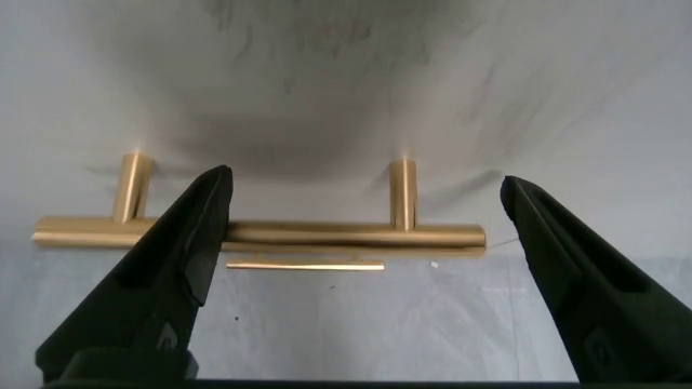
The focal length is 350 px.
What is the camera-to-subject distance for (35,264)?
0.501 metres

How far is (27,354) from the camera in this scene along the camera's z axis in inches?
18.54

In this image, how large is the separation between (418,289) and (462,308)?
0.071m

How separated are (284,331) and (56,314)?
0.313 metres

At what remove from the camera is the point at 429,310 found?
1.672ft

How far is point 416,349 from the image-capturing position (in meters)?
0.513

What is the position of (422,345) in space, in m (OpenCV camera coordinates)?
(0.113, 0.220, 0.513)

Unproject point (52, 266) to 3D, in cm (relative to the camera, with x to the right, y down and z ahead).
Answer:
(-41.5, 10.2, 50.0)

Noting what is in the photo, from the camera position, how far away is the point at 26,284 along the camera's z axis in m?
0.494

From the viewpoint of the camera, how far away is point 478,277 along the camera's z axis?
50.6 centimetres

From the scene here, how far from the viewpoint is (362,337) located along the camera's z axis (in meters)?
0.509

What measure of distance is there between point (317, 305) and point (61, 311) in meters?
0.353

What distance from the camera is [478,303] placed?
1.678 feet

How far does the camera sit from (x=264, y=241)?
13.8 centimetres

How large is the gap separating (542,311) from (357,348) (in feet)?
0.918

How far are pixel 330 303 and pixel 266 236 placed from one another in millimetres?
394

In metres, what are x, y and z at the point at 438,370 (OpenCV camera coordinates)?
(0.137, 0.257, 0.515)

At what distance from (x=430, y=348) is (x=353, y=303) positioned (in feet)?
0.435
